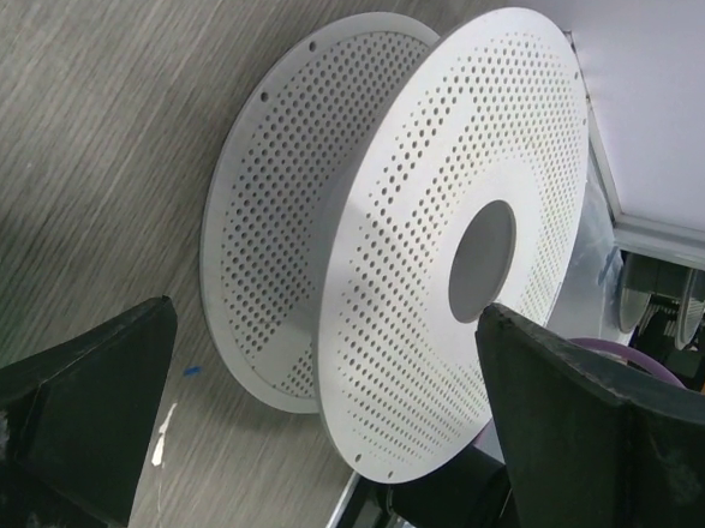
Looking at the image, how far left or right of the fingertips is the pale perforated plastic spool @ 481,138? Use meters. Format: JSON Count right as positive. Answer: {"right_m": 0.056}
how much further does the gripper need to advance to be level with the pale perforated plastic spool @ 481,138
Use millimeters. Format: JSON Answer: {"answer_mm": 70}
